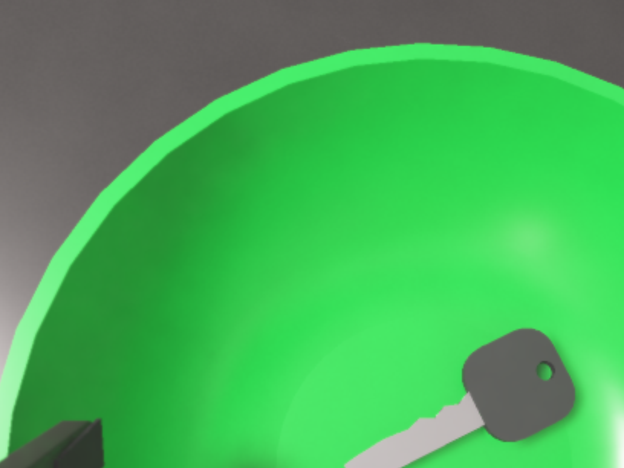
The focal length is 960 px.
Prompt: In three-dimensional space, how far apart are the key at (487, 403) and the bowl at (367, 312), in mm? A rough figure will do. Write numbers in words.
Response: Thirty-one millimetres.

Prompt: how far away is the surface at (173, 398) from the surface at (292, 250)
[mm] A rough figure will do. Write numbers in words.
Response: Thirty-six millimetres.

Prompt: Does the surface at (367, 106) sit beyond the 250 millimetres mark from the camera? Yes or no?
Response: No.

